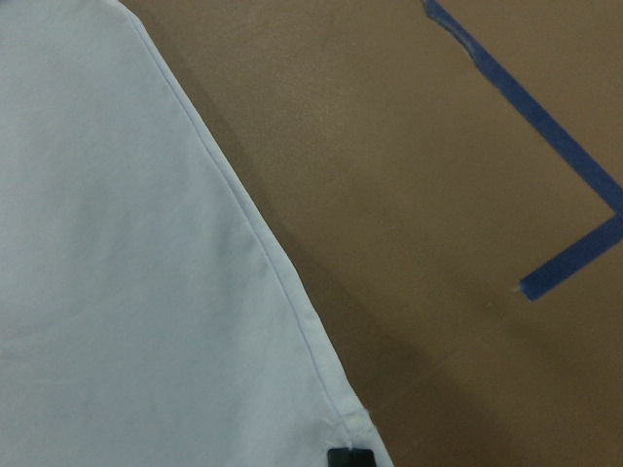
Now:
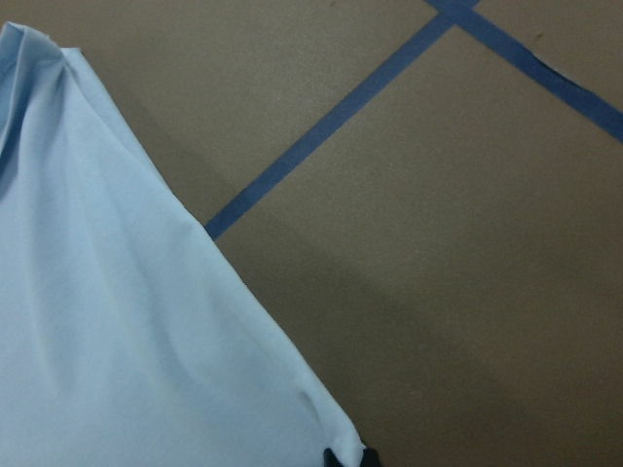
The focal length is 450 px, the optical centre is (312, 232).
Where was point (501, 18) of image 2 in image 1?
out of view
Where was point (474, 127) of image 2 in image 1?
out of view
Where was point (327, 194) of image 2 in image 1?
out of view
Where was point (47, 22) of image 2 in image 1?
out of view
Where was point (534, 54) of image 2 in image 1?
out of view
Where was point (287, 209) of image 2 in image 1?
out of view
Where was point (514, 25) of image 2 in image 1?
out of view
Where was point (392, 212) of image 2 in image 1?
out of view
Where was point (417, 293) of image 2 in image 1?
out of view
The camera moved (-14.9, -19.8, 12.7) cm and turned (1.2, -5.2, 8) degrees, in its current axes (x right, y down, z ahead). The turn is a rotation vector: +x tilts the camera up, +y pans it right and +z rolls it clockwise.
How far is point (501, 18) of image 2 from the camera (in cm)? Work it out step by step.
Match in image 1: out of view, so can't triangulate
Depth by eye ≈ 20.3 cm
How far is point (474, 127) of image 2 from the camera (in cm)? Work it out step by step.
Match in image 1: out of view, so can't triangulate
Depth by eye ≈ 19.2 cm
